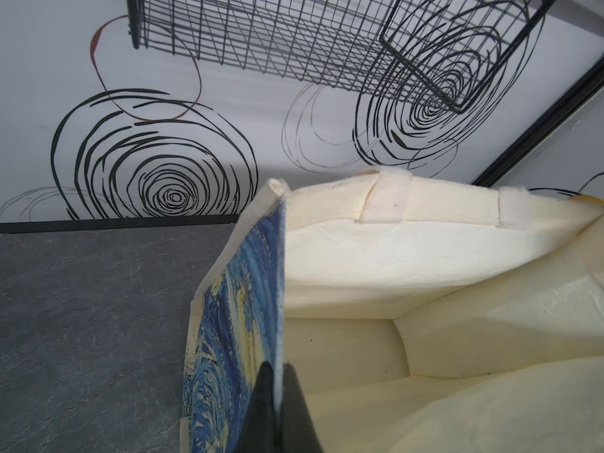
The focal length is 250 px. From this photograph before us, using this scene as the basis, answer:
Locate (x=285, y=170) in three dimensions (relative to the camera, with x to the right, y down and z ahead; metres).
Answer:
(-0.033, -0.100, 0.488)

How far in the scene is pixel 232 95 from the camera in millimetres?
352

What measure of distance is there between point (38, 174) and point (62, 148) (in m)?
0.06

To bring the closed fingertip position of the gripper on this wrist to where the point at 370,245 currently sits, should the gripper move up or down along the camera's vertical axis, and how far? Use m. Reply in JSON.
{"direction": "up", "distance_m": 0.037}

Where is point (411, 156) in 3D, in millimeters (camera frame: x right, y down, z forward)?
(234, -142, 580)

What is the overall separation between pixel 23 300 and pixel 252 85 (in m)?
0.40

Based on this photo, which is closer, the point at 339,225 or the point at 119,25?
the point at 339,225

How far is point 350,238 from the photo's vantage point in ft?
0.62

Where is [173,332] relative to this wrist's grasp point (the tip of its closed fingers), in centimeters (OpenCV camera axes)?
(-16.3, 8.2, 22.8)

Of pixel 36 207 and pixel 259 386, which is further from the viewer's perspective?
pixel 36 207

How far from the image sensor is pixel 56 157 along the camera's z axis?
1.051 ft

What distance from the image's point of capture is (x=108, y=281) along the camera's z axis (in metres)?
0.33

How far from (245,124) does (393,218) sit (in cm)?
29.6

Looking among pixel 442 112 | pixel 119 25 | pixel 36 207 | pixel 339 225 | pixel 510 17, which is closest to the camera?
pixel 339 225

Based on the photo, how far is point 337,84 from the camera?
0.40 meters

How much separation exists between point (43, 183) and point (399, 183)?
47.4 centimetres

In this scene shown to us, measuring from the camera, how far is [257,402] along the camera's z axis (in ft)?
0.23

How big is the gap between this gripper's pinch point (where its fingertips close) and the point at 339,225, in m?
0.10

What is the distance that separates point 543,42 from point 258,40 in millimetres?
482

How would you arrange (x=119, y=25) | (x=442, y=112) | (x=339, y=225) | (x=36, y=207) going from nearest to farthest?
(x=339, y=225), (x=119, y=25), (x=36, y=207), (x=442, y=112)

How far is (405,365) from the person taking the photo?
394mm

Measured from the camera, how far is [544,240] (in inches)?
9.76

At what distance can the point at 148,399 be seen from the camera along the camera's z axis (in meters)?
0.27

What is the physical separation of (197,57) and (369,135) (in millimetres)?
322

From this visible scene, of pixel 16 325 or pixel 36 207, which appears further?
pixel 36 207

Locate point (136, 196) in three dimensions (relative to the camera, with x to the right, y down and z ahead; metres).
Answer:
(-0.284, -0.049, 0.406)

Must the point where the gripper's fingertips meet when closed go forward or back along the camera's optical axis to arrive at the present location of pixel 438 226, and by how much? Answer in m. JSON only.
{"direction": "forward", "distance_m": 0.109}
